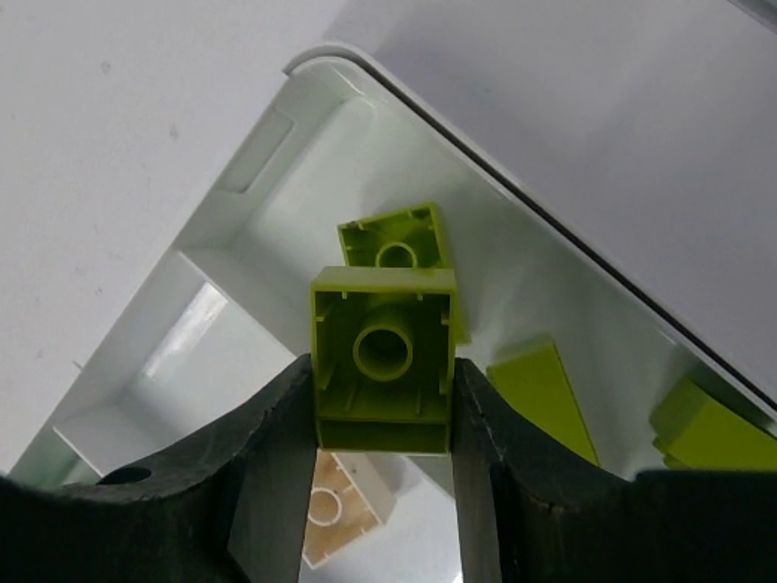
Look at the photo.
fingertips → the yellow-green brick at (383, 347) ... 1 cm
